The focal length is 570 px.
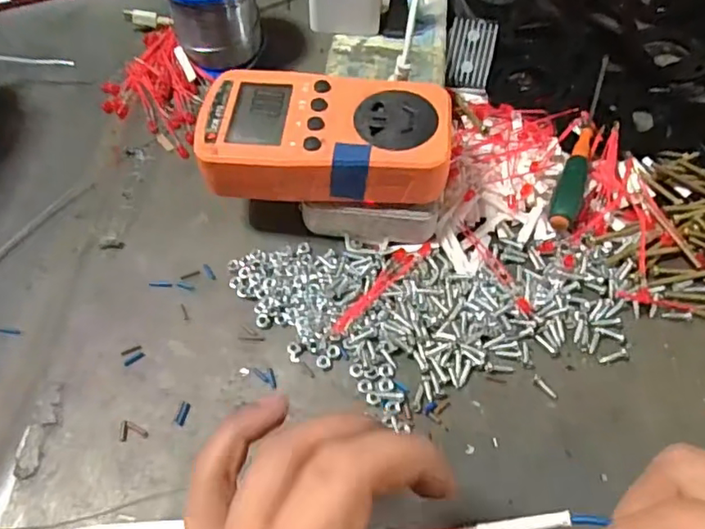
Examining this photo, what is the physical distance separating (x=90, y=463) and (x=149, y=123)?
0.707ft

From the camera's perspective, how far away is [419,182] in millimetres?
280

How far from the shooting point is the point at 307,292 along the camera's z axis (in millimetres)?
306

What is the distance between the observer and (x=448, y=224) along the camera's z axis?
323mm

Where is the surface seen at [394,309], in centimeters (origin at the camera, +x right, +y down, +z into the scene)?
(2.2, 2.4, 29.8)

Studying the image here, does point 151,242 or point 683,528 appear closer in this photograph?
point 683,528

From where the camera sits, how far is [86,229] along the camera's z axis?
0.330 meters

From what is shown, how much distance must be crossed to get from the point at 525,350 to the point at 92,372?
21.8cm

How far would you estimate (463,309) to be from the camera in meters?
0.300

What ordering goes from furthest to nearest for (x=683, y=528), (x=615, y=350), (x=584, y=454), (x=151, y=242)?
(x=151, y=242), (x=615, y=350), (x=584, y=454), (x=683, y=528)

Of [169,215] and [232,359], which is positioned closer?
[232,359]

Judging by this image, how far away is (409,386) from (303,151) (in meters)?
0.127

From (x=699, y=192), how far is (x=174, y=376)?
0.316 metres

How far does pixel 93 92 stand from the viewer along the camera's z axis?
39.2 cm

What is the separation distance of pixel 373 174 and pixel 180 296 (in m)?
0.124

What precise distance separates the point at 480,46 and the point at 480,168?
0.344ft

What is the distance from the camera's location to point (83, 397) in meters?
0.278

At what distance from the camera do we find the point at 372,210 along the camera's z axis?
1.000ft

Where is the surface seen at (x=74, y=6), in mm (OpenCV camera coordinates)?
(-210, -195, 433)

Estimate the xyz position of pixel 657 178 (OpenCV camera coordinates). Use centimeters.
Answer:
(18.5, -5.2, 34.6)

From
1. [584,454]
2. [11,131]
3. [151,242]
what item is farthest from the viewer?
[11,131]

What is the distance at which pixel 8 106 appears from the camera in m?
0.382

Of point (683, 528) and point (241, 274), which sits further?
point (241, 274)
